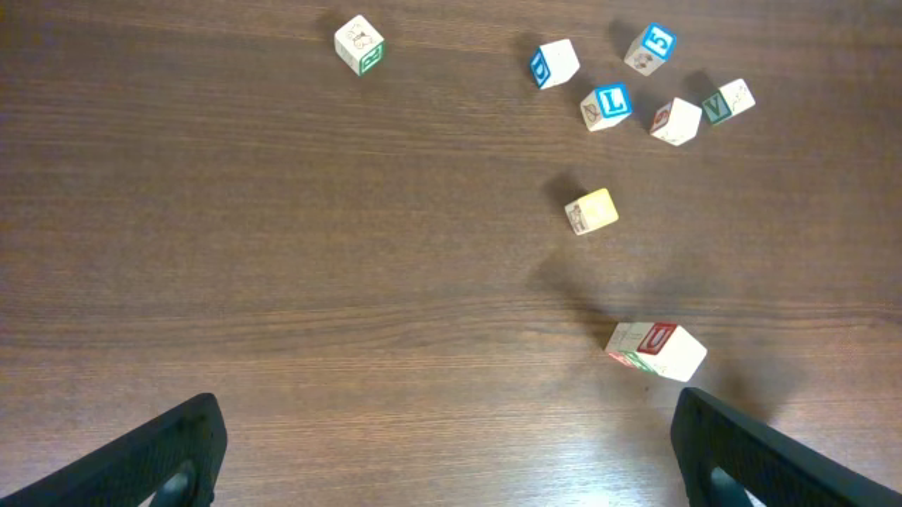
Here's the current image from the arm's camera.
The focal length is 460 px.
Q: How wide does the yellow-faced cube measure?
A: 1.6 inches
Q: Looking at this photo, what's the depth of the yellow-faced cube?
A: 16.0 inches
